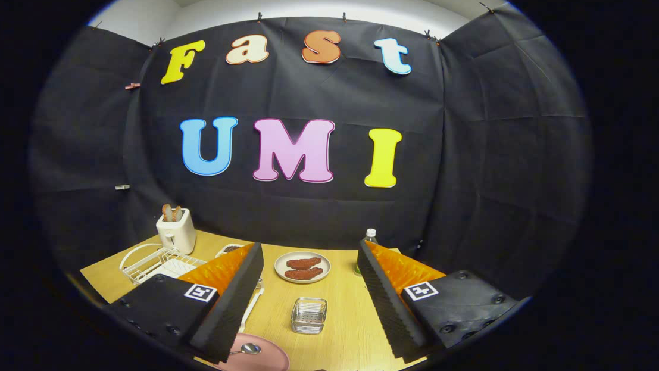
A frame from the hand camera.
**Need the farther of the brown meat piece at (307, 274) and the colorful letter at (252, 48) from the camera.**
The colorful letter.

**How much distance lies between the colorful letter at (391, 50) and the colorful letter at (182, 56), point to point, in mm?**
1134 mm.

